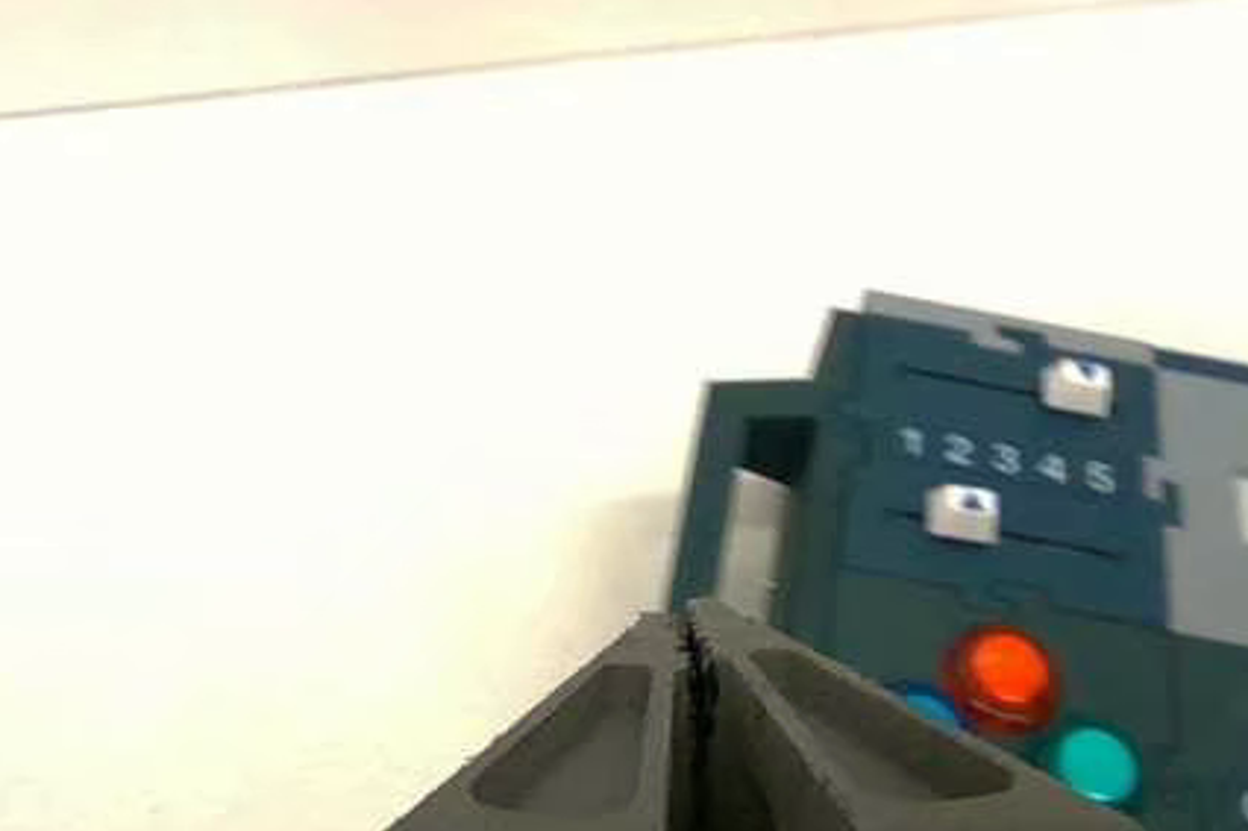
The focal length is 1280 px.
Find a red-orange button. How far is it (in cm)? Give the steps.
Position in the image: (1005, 676)
Edge pixels: (947, 681), (1055, 681)
Size in pixels = 1055 - 947 = 108 px
Actual size ~ 3.0 cm
Depth = focal length * actual size / size in pixels = 1280 * 3.0 / 108 = 35.6 cm
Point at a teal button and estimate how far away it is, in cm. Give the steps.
Position in the image: (1096, 759)
Edge pixels: (1055, 743), (1139, 785)
Size in pixels = sqrt((1139 - 1055)**2 + (785 - 743)**2) = 94 px
Actual size ~ 2.4 cm
Depth = focal length * actual size / size in pixels = 1280 * 2.4 / 94 = 32.7 cm
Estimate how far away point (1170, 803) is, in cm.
34.1
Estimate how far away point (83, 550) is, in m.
0.458
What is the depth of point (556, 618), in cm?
45.5
